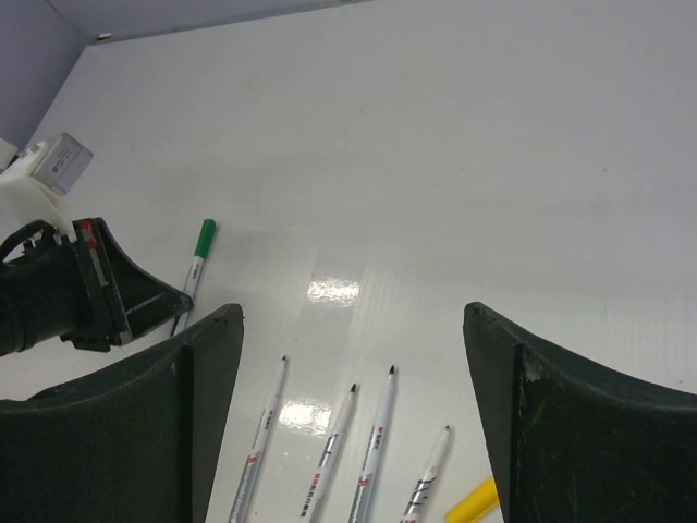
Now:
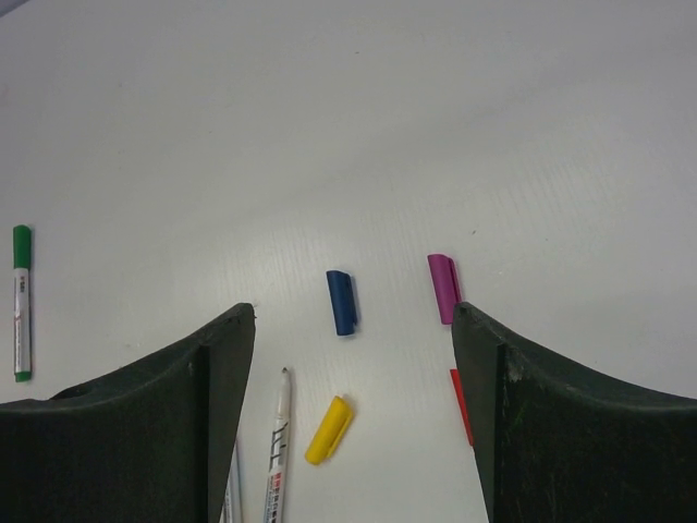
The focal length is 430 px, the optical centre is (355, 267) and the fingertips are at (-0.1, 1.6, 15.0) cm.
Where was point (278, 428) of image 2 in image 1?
[425, 479]
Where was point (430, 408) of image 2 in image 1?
out of view
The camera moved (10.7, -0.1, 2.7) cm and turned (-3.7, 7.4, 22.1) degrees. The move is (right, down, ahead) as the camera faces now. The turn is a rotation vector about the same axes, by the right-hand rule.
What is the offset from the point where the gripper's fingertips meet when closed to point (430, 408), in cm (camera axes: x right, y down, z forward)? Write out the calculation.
In image 1: out of view, so can't triangulate
Depth ≈ 24.6 cm
Right of the camera = (x − centre x) × depth / focal length = (430 − 355) × 24.6 / 430 = 4.3 cm
Down from the camera = (y − centre y) × depth / focal length = (408 − 267) × 24.6 / 430 = 8.1 cm
Offset = (right, down, depth) − fingertips = (4.3, 8.1, 24.6) − (-0.1, 1.6, 15.0) = (4.4, 6.5, 9.6) cm
Between the fingers? no
